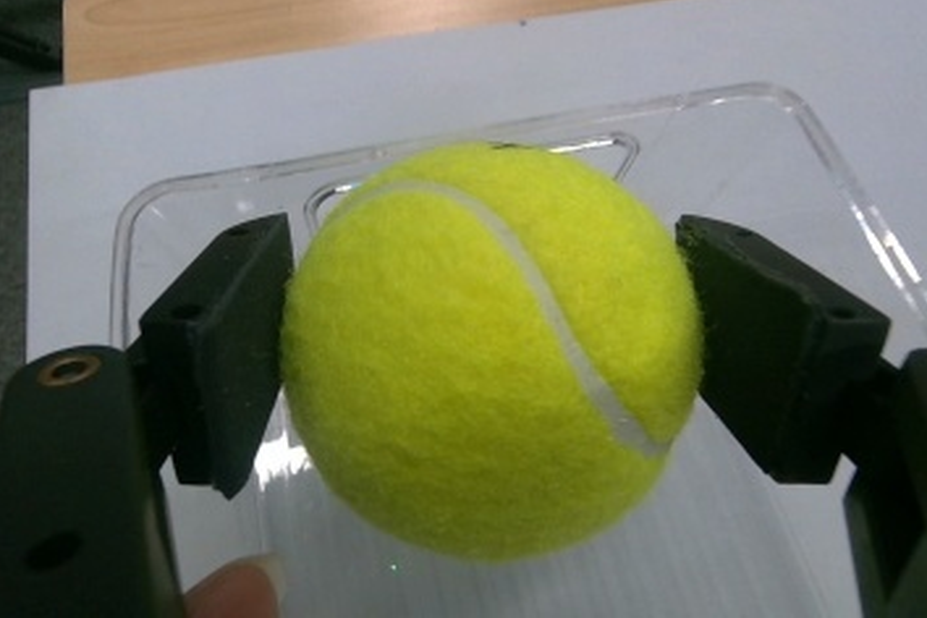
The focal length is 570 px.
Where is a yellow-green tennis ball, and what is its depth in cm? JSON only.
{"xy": [493, 318], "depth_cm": 7.7}
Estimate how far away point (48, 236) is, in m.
0.200
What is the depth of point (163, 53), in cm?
26.1
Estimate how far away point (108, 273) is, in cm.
19.5
